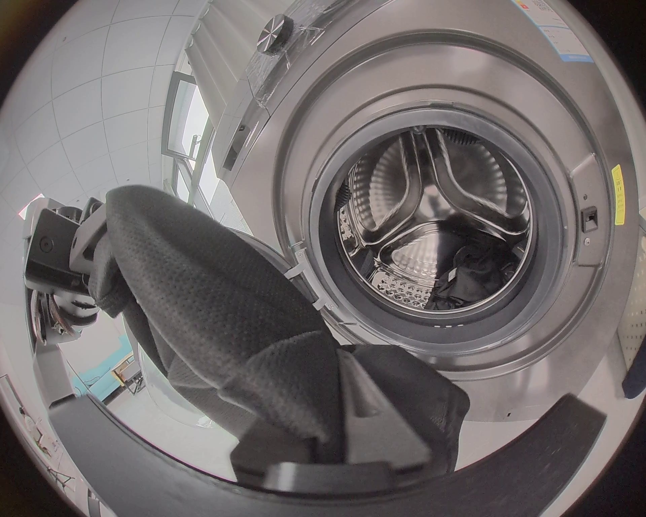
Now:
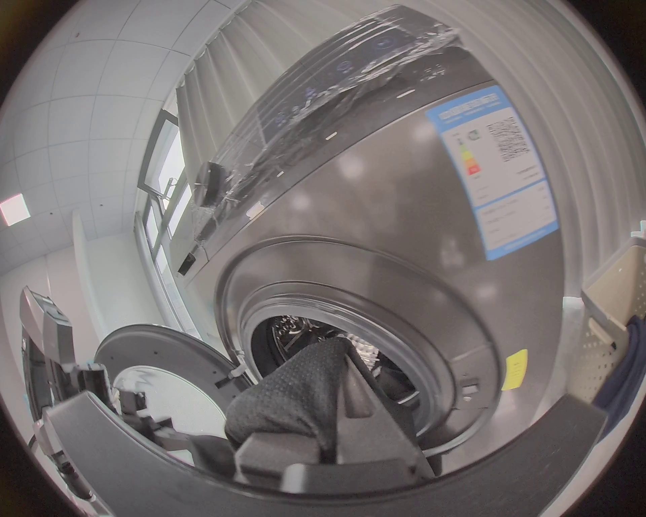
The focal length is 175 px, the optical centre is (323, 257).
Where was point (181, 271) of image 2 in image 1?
[227, 163]
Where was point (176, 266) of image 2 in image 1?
[222, 160]
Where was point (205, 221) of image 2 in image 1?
[270, 68]
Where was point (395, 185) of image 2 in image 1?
out of view
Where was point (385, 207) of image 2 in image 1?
out of view
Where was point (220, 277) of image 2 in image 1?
[284, 132]
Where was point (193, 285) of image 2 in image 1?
[244, 172]
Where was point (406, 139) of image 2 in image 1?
out of view
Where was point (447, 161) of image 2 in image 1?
out of view
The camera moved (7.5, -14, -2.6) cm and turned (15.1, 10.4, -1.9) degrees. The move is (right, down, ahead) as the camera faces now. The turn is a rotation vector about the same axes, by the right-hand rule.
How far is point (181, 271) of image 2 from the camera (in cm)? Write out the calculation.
Same point in image 1: (227, 163)
Lens distortion: too large to triangulate
Depth ~ 30.9 cm
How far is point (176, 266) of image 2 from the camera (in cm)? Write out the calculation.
Same point in image 1: (222, 160)
Lens distortion: too large to triangulate
Depth ~ 31.1 cm
